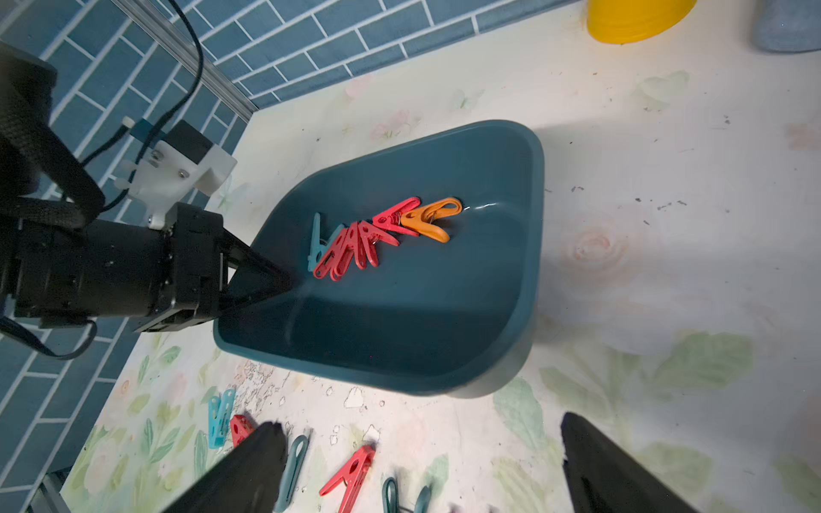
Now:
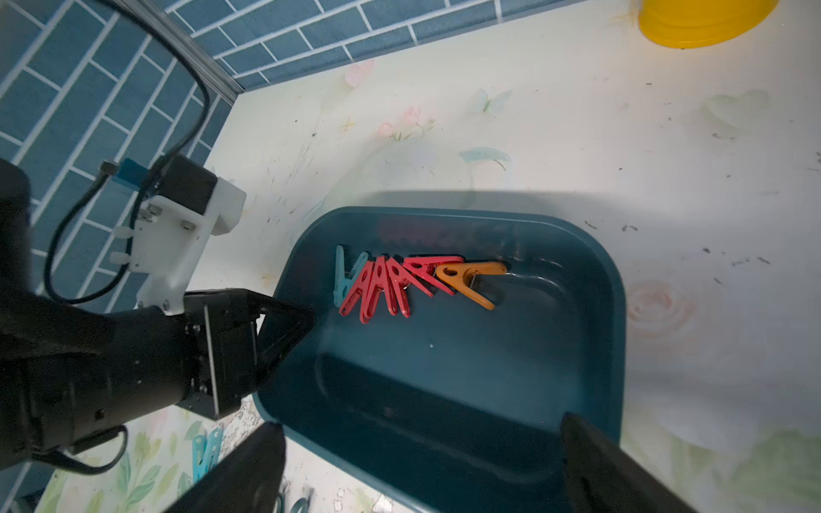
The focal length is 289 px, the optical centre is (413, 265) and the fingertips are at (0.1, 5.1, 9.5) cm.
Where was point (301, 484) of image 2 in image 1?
[302, 426]
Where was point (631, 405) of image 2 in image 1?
[576, 327]
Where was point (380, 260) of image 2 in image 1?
[353, 225]
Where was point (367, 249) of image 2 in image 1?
[343, 222]
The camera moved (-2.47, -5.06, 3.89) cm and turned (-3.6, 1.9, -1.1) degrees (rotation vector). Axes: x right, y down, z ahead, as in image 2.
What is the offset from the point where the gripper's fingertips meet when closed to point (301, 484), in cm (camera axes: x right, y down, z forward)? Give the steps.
Match in image 1: (302, 426)
Lens distortion: small
With the camera's turn undone = (302, 426) rotated by (3.6, -1.9, 1.1) degrees = (292, 403)
Shift in y = 403 − 484 = -81 px
Pixels from centre = 403 − 265 = 138 px
Depth = (focal length × move down − pixels from centre × move ahead) ÷ shift = (289 × (-5.06) − 138 × 3.89) ÷ (-81) = (-1462.34 − 536.82) ÷ (-81) = -1999.16 ÷ (-81) = 24.7 cm
Right of the camera ≈ -9.7 cm
Down from the camera ≈ 17.5 cm
Offset = (right, down, depth) − fingertips = (-9.7, 17.5, 24.7) − (0.1, 5.1, 9.5) = (-9.8, 12.4, 15.2) cm
Between the fingers? no
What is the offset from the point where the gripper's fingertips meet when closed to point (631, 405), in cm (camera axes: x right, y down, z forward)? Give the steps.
Match in image 1: (576, 327)
Lens distortion: small
With the camera's turn undone = (576, 327) rotated by (3.6, -1.9, 1.1) degrees = (561, 310)
Shift in y = 310 − 405 = -95 px
Pixels from centre = 310 − 265 = 45 px
Depth = (focal length × move down − pixels from centre × move ahead) ÷ shift = (289 × (-5.06) − 45 × 3.89) ÷ (-95) = (-1462.34 − 175.05) ÷ (-95) = -1637.39 ÷ (-95) = 17.2 cm
Right of the camera ≈ 13.0 cm
Down from the camera ≈ 7.8 cm
Offset = (right, down, depth) − fingertips = (13.0, 7.8, 17.2) − (0.1, 5.1, 9.5) = (12.9, 2.7, 7.7) cm
Between the fingers? no
